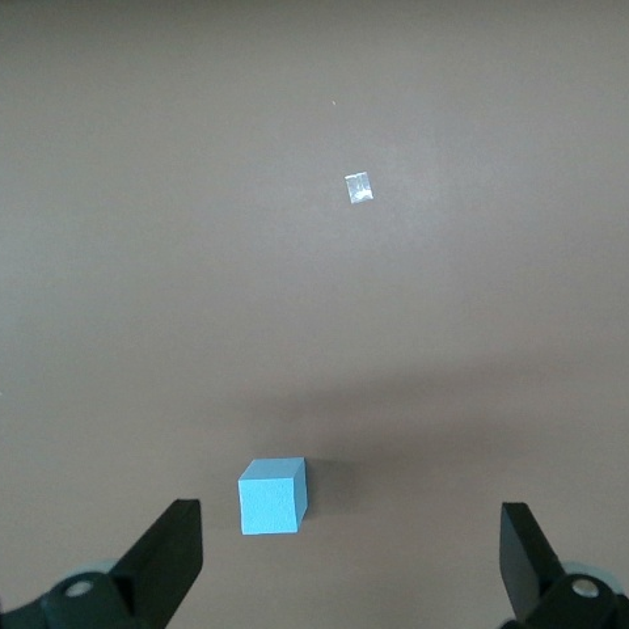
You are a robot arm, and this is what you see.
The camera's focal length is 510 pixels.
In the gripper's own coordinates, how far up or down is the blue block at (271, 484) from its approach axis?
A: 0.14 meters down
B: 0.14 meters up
A: 0.14 meters down
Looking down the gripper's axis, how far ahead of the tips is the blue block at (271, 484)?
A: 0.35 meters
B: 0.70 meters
A: 0.35 meters
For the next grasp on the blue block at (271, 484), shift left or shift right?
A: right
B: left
B: left
